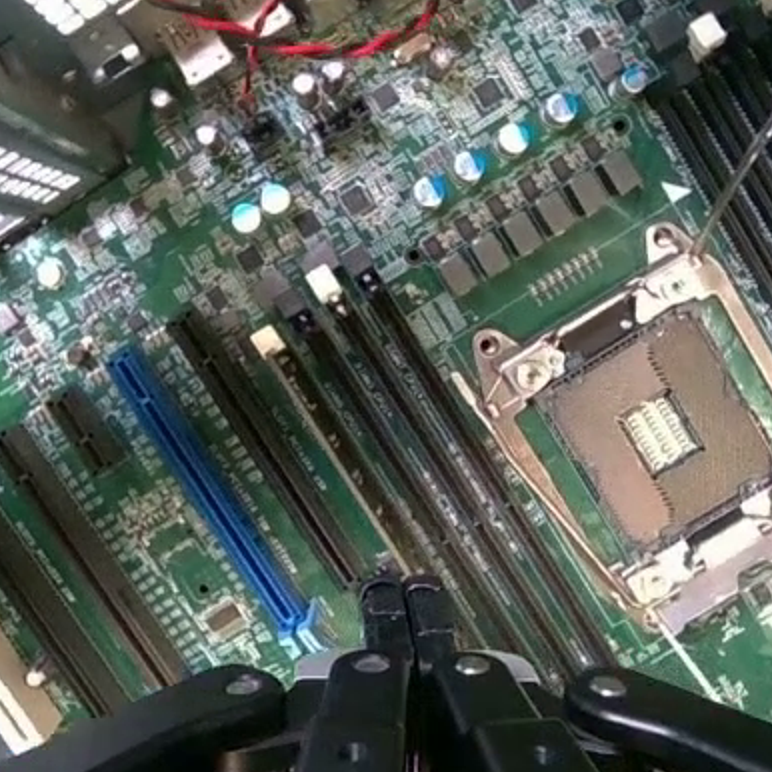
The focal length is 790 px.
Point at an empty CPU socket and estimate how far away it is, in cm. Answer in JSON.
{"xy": [665, 425], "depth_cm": 22.2}
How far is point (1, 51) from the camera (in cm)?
16.1
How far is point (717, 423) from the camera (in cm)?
22.1
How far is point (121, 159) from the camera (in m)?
0.216
